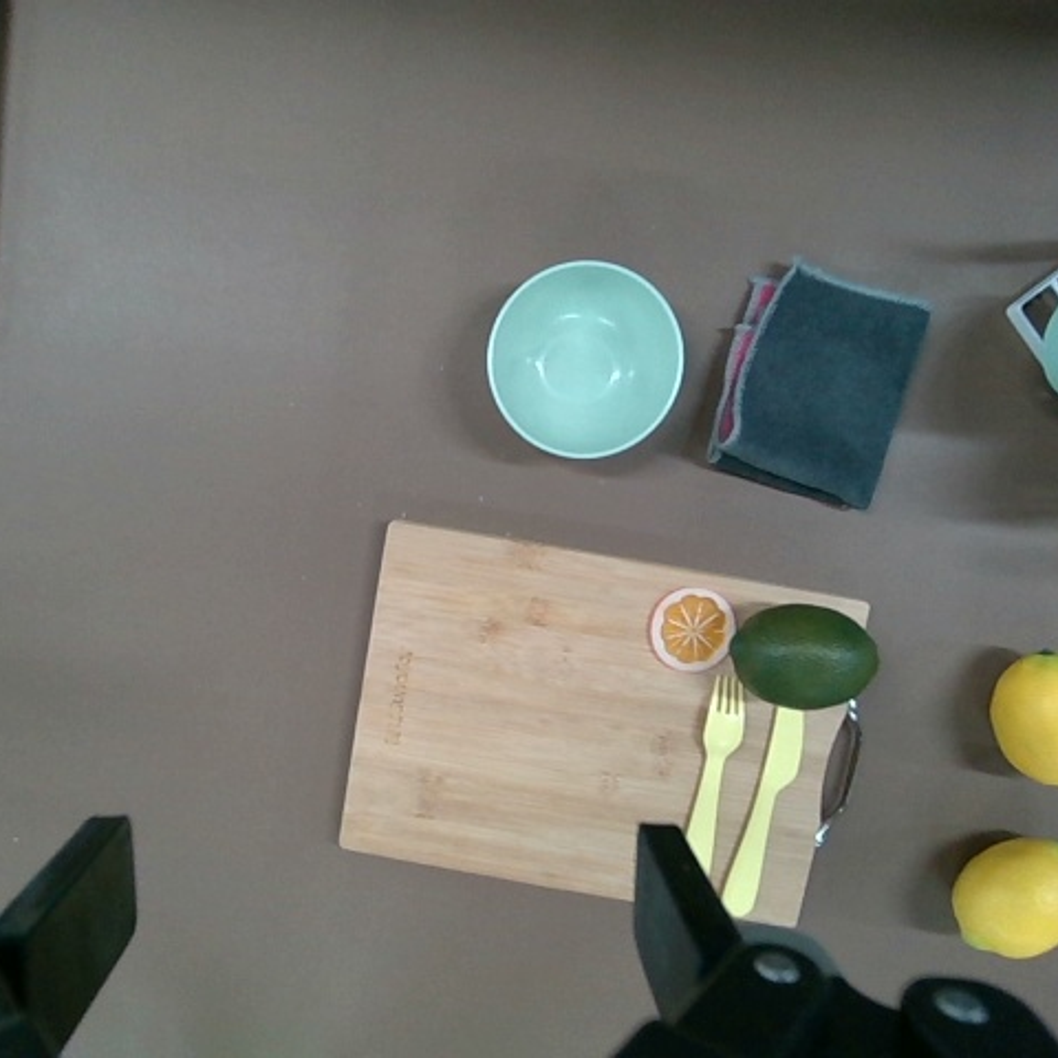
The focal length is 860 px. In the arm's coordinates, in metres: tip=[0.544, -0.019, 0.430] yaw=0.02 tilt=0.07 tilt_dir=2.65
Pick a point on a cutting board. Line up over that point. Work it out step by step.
Cutting board: pixel (523, 726)
Going straight down, the gripper lands at: (465, 570)
Error right in the picture: about 0.039 m
Error up in the picture: about -0.108 m
Picture right, in the arm's axes = (cos(yaw), sin(yaw)) = (cos(0.02), sin(0.02)) = (1.000, 0.020)
Picture up, in the arm's axes = (-sin(yaw), cos(yaw)) = (-0.020, 1.000)
Move = error right * picture right + error up * picture up = 0.039 * (1.000, 0.020) + (-0.108) * (-0.020, 1.000) = (0.041, -0.107) m
Goal = tip + move = (0.544, -0.019) + (0.041, -0.107) = (0.585, -0.126) m
Length of the move = sqrt(0.041^2 + (-0.107)^2) = 0.115 m
Lined up to begin with (within 0.02 m)? 0.115 >= 0.02, so no
